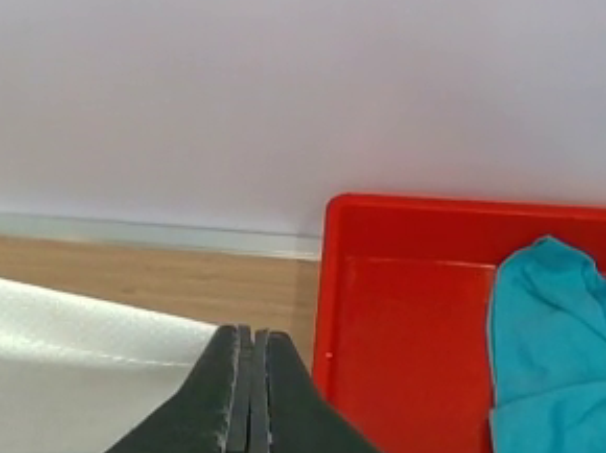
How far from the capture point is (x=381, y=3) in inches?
23.42

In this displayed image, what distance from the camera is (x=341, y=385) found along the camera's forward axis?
2.323 ft

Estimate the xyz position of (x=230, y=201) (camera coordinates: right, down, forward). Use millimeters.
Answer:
(-70, -24, 791)

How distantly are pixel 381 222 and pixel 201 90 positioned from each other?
20.0 centimetres

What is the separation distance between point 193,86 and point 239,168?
0.338ft

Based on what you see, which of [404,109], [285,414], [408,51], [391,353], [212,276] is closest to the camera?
[285,414]

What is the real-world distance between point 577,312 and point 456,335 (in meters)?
0.11

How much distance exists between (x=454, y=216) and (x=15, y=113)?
1.314 ft

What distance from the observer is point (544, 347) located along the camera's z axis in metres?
0.71

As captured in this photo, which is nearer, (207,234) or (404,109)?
(404,109)

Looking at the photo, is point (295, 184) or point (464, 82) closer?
point (464, 82)

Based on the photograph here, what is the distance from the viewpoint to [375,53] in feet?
2.07

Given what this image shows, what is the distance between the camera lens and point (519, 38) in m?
0.61

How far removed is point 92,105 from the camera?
70.3cm

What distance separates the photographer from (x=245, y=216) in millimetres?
807

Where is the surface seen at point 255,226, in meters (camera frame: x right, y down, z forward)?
(-0.048, 0.000, 0.818)

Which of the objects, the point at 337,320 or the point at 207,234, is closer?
the point at 337,320

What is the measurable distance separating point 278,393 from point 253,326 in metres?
0.65

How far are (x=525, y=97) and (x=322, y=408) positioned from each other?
1.934 ft

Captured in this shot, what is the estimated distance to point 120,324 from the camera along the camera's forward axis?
0.537 feet

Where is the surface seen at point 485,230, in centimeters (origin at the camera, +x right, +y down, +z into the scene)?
(16.4, 0.4, 74.7)

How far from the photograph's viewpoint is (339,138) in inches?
27.90

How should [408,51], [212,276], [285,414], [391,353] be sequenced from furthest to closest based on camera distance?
[212,276]
[391,353]
[408,51]
[285,414]
